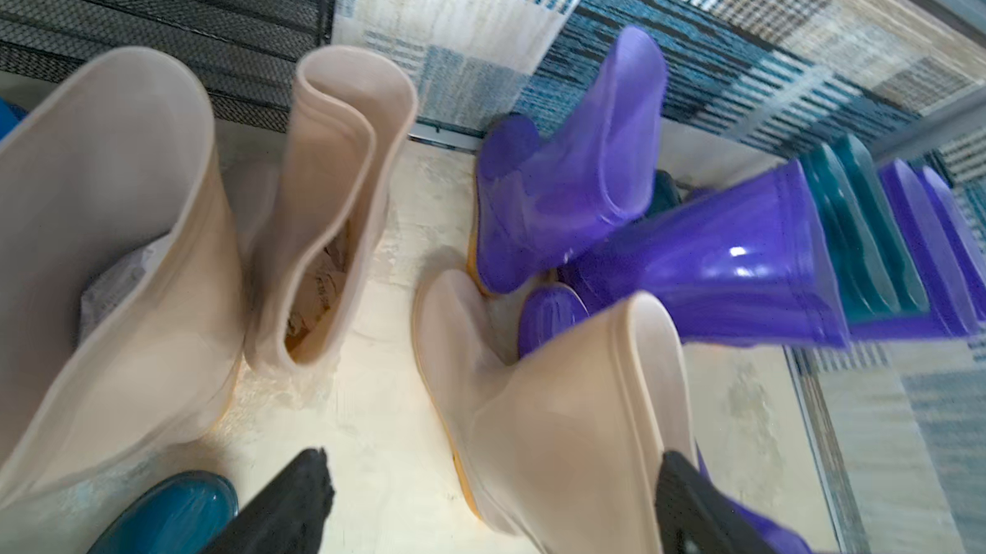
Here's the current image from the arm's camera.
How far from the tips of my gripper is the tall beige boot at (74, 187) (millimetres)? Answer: Approx. 223 mm
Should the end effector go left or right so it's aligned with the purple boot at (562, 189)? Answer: Right
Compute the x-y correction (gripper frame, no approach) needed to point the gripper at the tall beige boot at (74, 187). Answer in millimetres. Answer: Left by 190 mm, then up by 22 mm
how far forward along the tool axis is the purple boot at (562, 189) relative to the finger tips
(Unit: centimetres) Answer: Approx. 22.3 cm
